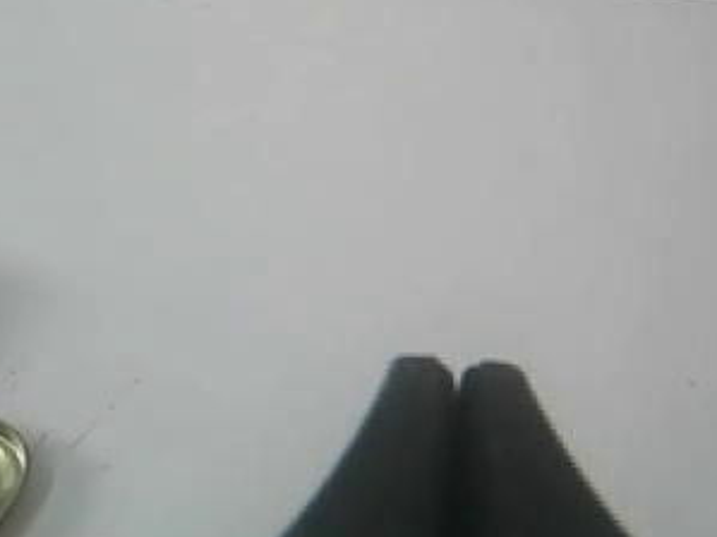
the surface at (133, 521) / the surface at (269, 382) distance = 7.6cm
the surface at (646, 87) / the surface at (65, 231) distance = 31.6cm
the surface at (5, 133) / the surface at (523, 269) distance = 26.4cm
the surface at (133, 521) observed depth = 42.9cm
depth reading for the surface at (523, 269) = 52.7cm
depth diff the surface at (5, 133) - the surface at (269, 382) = 11.8cm
